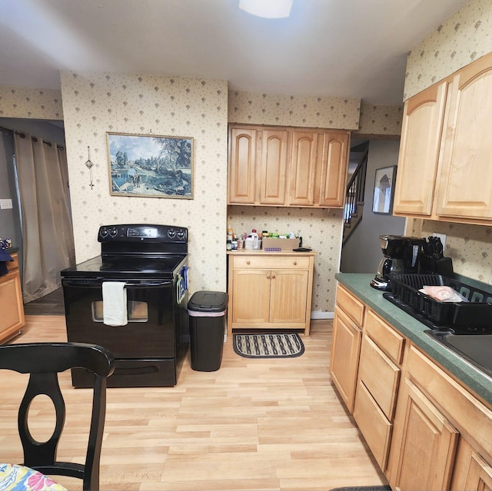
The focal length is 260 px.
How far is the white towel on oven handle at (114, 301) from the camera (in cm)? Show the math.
Edges: (114, 281), (115, 326)
Real size ~ 31.1 cm
Apparent size = sqrt((115 - 114)**2 + (326 - 281)**2) = 45 px
Depth = focal length * real size / apparent size = 260 * 31.1 / 45 = 179.7 cm
